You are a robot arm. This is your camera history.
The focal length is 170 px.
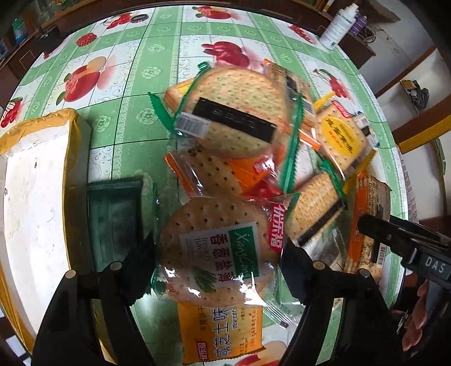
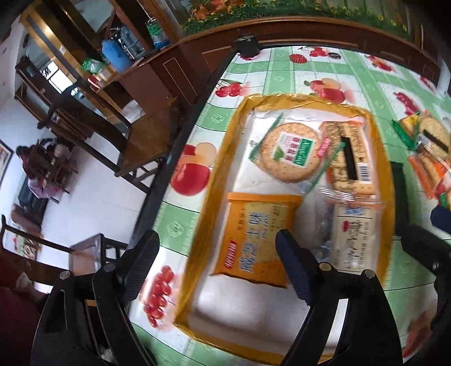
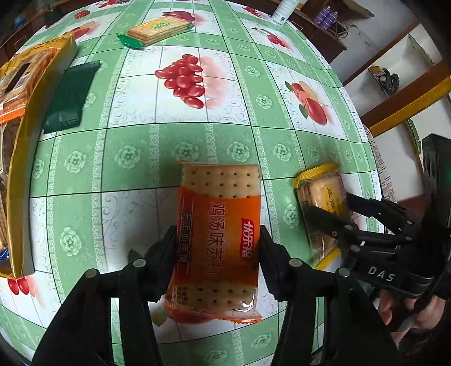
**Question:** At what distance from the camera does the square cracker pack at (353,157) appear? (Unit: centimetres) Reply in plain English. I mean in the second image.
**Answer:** 14.7 centimeters or so.

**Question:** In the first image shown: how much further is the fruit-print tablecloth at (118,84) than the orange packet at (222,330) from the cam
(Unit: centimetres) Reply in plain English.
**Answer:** 5.1 centimeters farther.

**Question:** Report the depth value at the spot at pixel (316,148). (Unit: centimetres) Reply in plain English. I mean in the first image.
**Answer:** Estimated at 13.3 centimeters.

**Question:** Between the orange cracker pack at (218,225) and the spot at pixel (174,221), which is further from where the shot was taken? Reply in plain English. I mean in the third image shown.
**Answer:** It would be the spot at pixel (174,221).

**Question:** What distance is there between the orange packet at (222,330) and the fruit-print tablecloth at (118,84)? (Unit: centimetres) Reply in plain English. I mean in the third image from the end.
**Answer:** About 25.9 centimeters.

